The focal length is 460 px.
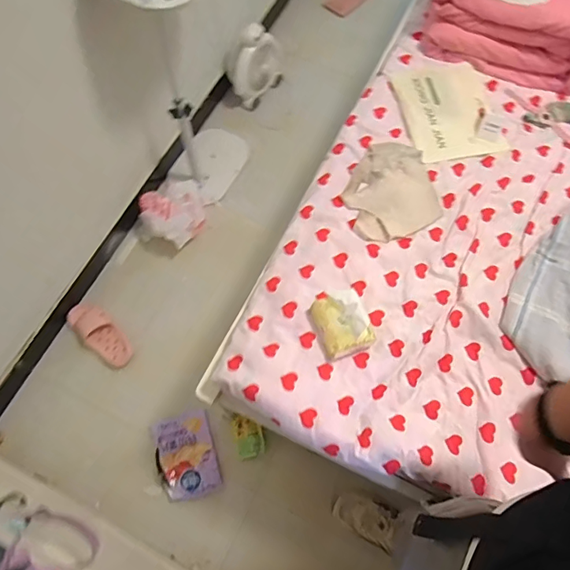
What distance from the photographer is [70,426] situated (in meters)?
1.31

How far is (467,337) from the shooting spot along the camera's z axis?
3.178ft

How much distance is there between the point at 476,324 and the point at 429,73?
71.7cm

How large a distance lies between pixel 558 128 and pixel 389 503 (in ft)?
3.60

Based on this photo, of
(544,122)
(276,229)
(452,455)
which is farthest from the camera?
(276,229)

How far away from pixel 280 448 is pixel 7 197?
102.8cm

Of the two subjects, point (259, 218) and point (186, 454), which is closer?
point (186, 454)

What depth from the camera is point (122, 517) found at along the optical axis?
123.7 cm

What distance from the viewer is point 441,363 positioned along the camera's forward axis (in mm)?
930

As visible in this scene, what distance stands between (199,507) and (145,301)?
2.148 feet

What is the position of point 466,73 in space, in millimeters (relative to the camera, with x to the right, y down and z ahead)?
(501, -583, 1262)

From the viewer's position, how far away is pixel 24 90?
1141 millimetres

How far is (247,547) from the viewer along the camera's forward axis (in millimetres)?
1236

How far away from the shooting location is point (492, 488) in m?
0.85

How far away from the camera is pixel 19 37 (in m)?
1.06

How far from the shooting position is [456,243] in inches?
41.83

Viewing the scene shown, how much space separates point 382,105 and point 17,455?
1.36m

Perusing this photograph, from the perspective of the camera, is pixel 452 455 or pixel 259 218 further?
pixel 259 218

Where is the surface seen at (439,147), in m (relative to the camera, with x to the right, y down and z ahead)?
(0.387, -0.345, 1.144)

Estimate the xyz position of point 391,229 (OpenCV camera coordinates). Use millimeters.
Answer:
(247, -128, 1059)

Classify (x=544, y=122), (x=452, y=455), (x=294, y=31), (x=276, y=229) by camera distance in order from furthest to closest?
(x=294, y=31)
(x=276, y=229)
(x=544, y=122)
(x=452, y=455)

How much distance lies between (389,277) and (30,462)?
1084 millimetres

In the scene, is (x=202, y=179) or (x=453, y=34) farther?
(x=202, y=179)
